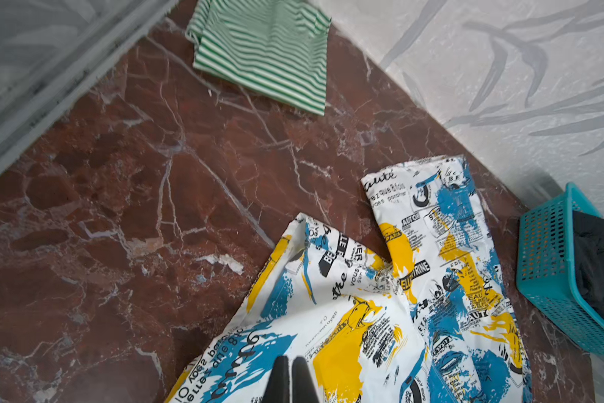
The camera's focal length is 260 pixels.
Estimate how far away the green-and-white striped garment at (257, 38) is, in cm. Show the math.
Actual size: about 19.8 cm
Edge pixels: (193, 15), (326, 63)
Size in pixels = sqrt((326 - 193)^2 + (63 - 15)^2) = 141 px
Distance from the camera = focal length * actual size / size in pixels = 260 * 19.8 / 141 = 36.5 cm
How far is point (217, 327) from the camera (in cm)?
28.1
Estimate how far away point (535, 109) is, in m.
0.516
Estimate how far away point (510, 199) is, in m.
0.631
